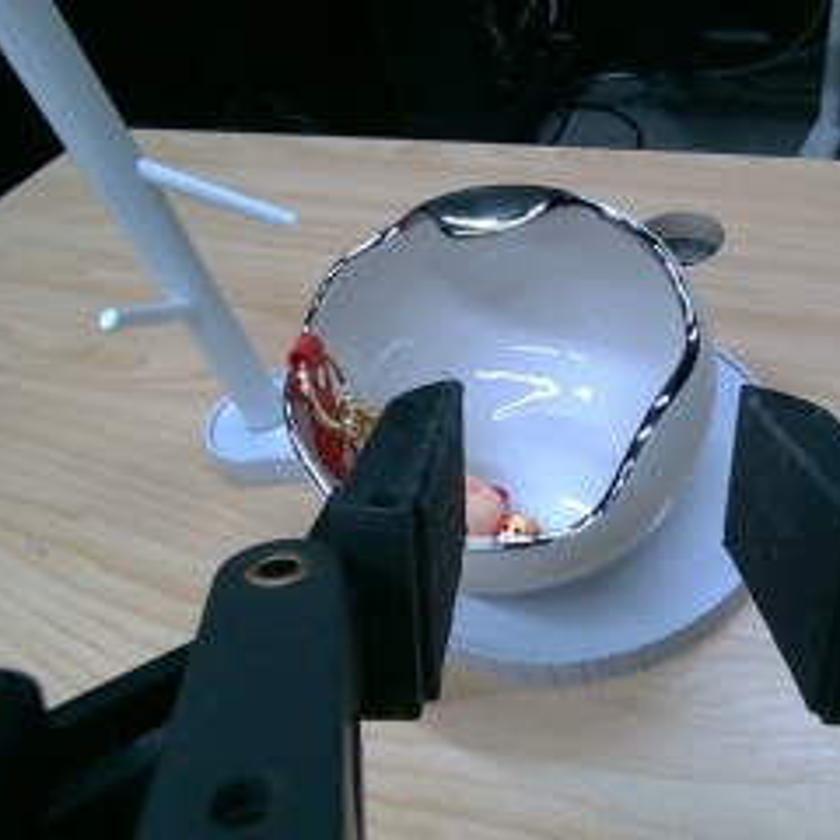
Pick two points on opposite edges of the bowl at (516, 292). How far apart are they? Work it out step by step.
Actual size ~ 13.4 cm
Edge pixels: (342, 259), (677, 493)
Apparent size = sqrt((677 - 342)**2 + (493 - 259)**2) = 409 px
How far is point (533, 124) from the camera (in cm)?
171.2
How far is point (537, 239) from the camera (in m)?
0.253
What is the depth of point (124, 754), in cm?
6.5
